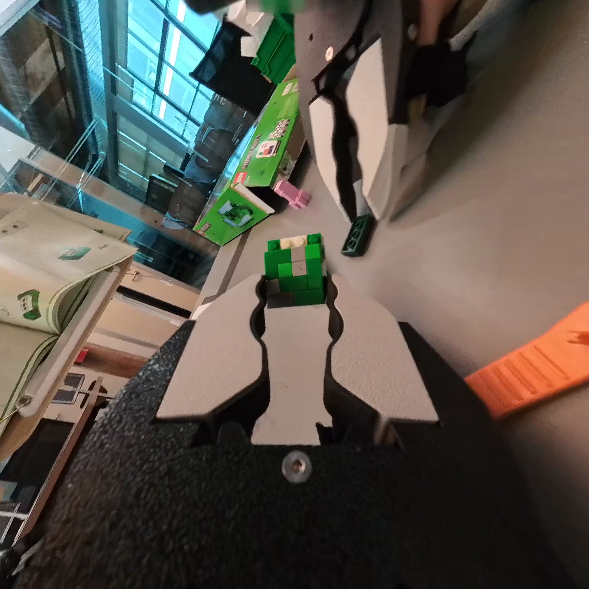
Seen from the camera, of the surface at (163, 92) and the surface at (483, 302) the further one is the surface at (163, 92).
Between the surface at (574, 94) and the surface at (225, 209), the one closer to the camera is the surface at (574, 94).
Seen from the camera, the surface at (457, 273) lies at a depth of 4.8 in.
